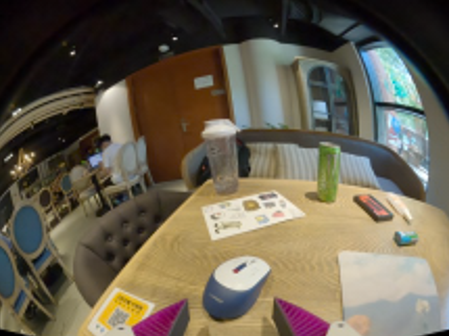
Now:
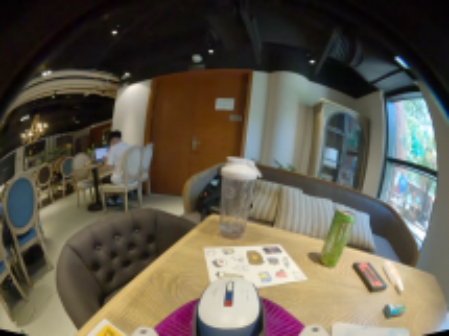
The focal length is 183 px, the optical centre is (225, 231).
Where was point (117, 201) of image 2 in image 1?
[123, 199]
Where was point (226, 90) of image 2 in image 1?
[202, 69]
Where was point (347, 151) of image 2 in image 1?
[335, 101]
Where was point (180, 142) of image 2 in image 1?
[170, 128]
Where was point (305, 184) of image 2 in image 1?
[299, 138]
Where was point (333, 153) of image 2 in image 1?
[321, 105]
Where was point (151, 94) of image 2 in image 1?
[129, 92]
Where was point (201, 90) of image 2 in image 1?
[177, 75]
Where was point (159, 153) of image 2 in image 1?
[153, 143]
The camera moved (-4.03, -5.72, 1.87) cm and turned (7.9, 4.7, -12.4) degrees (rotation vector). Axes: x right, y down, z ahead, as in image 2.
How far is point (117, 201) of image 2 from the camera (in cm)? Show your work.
Match in image 1: (123, 199)
Lens distortion: too large to triangulate
Estimated depth ~ 265.2 cm
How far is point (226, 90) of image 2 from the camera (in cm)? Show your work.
Match in image 1: (202, 69)
Lens distortion: too large to triangulate
Estimated depth ~ 248.7 cm
